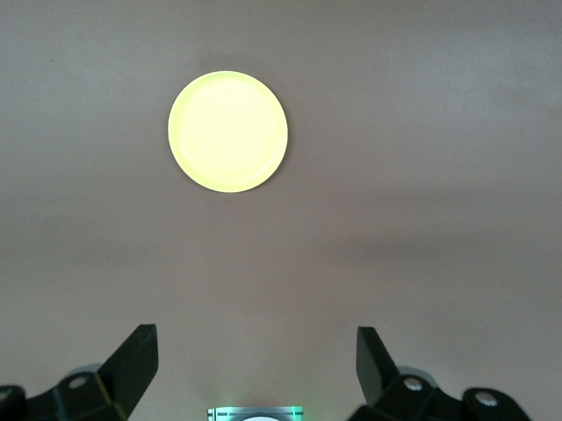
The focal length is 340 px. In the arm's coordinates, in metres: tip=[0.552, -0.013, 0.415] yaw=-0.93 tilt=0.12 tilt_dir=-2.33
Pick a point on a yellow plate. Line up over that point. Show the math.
Yellow plate: pixel (226, 123)
Spot straight below the gripper: (268, 188)
Error right in the image ≈ -0.063 m
Error up in the image ≈ 0.107 m
Image right, in the arm's axes = (cos(yaw), sin(yaw)) = (cos(-0.93), sin(-0.93)) = (0.598, -0.802)
Image up, in the arm's axes = (-sin(yaw), cos(yaw)) = (0.802, 0.598)
Move = error right × image right + error up × image up = -0.063 × (0.598, -0.802) + 0.107 × (0.802, 0.598) = (0.048, 0.115) m
Target = tip + move = (0.552, -0.013) + (0.048, 0.115) = (0.600, 0.102) m
Distance to move = √(0.048² + 0.115²) = 0.125 m
Lined up before moving (within 0.02 m)? 0.125 ≥ 0.02, so no
